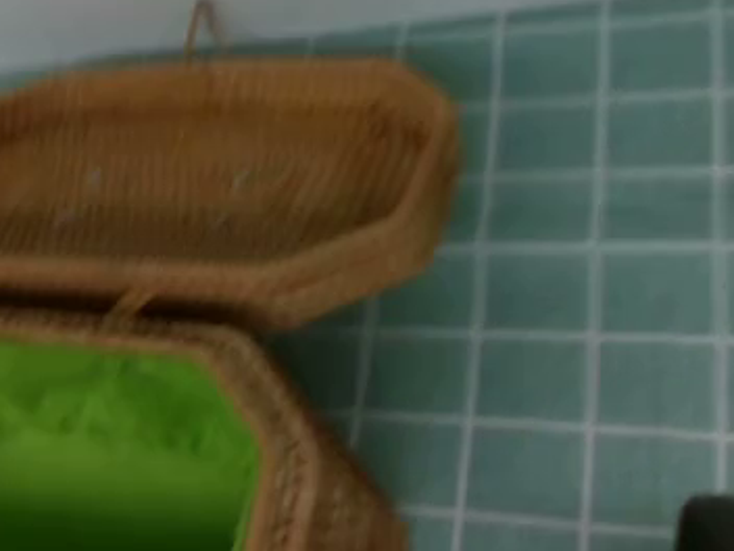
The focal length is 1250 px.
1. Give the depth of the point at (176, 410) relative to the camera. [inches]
22 inches or so.
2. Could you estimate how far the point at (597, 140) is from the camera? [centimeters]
It's roughly 63 centimeters from the lens.
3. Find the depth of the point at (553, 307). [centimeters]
Estimated at 59 centimeters.
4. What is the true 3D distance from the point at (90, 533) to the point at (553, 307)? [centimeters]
I'd say 24 centimeters.
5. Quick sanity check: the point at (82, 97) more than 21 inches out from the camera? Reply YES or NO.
YES.
